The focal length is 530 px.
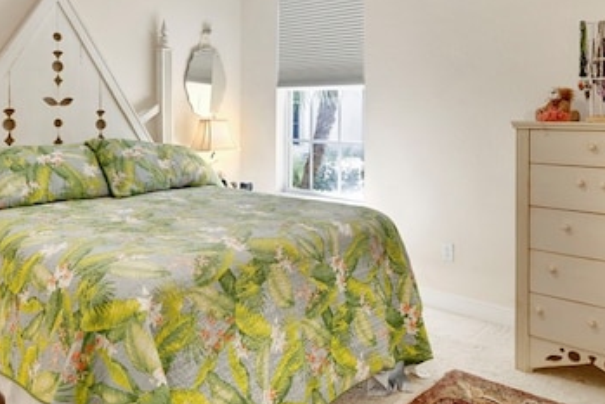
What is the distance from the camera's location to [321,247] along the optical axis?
212 cm

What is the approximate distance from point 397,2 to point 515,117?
111 cm

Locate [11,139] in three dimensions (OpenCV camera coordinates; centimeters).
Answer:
(-169, -37, 308)

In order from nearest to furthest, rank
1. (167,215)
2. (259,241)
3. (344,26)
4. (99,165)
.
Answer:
1. (259,241)
2. (167,215)
3. (99,165)
4. (344,26)

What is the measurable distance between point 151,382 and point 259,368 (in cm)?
42

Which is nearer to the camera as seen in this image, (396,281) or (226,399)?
(226,399)

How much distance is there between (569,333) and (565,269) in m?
0.29

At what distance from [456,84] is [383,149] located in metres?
0.69

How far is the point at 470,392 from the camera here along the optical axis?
2.49 meters

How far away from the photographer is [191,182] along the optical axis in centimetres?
327

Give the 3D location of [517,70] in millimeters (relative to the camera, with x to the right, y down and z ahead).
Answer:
(1256, -775, 3052)

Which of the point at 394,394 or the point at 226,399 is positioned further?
the point at 394,394

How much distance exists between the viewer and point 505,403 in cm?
241

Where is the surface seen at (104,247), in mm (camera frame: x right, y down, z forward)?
(-658, 142, 1812)

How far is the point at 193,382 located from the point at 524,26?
2.60 metres

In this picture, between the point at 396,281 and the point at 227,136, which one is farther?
the point at 227,136

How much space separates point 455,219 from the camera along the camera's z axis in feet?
11.3

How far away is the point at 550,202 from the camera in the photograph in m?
2.54

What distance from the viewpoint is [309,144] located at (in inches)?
169

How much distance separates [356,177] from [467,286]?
113 centimetres

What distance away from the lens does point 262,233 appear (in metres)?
2.03

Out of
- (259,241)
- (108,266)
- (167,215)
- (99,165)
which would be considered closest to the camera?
(108,266)

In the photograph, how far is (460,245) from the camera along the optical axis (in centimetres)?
344
